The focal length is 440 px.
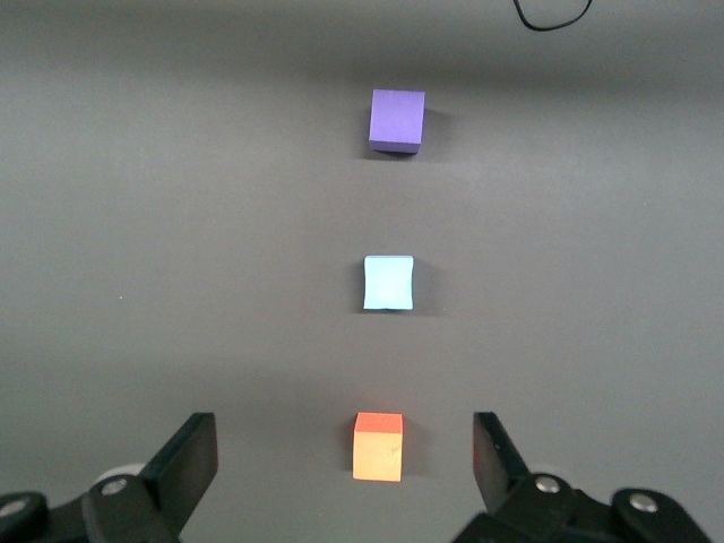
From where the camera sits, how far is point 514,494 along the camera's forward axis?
0.105 metres

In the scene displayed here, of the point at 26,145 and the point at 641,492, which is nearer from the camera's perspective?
the point at 641,492

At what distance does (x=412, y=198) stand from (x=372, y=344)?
0.206 m

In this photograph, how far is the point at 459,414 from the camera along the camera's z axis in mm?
603

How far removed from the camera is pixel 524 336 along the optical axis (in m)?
0.590

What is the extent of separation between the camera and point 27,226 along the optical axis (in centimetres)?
62.2

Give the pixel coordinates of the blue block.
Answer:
[388,282]

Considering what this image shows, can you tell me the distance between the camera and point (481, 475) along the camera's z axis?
138 millimetres

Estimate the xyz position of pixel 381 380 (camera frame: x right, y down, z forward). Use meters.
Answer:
(0.023, 0.149, 0.607)

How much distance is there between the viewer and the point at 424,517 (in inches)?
24.27

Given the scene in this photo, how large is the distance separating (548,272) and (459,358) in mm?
165

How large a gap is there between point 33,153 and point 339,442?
1.958 ft

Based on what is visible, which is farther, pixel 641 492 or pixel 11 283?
pixel 11 283

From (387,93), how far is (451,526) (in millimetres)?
589

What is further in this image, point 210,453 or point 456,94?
point 456,94

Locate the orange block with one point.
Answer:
(378, 446)

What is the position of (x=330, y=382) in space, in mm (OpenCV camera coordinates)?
(-47, 153, 611)

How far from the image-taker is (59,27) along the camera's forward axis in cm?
59.9

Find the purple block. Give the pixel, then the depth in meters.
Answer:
(397, 121), 0.525 meters

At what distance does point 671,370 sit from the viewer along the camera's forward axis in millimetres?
580
